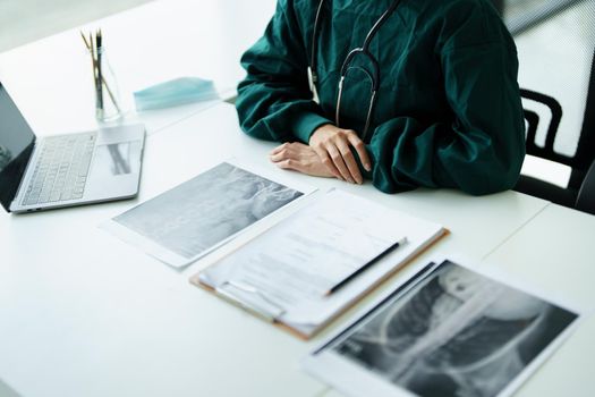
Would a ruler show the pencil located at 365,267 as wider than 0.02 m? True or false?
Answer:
false
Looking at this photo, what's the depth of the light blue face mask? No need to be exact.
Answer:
1.9 m
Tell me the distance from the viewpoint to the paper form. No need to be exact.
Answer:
1.4 m
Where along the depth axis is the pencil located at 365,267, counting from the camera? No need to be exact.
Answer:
1.4 m
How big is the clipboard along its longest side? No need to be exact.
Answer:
0.3 m
